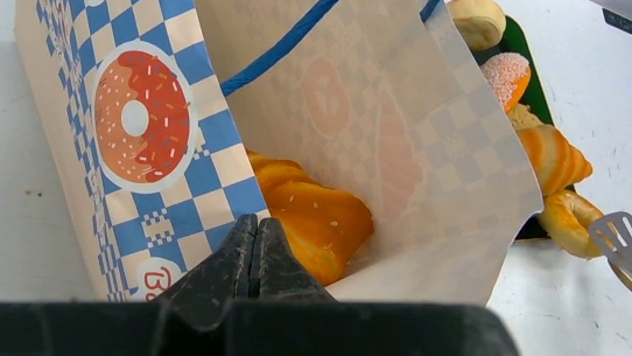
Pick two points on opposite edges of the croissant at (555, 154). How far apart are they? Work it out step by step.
True span ~ 7.4 cm
Opposite edges: (543, 125), (569, 185)
Span in the image = sqrt((569 - 543)**2 + (185 - 125)**2) = 65 px
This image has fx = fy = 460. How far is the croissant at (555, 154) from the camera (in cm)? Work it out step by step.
Depth = focal length * true span / span in the image = 460 * 7.4 / 65 = 52.4 cm
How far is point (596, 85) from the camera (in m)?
0.706
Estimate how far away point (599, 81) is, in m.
0.714
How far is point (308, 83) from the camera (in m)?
0.307
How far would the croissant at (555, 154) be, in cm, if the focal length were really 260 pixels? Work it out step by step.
Depth = focal length * true span / span in the image = 260 * 7.4 / 65 = 29.6 cm
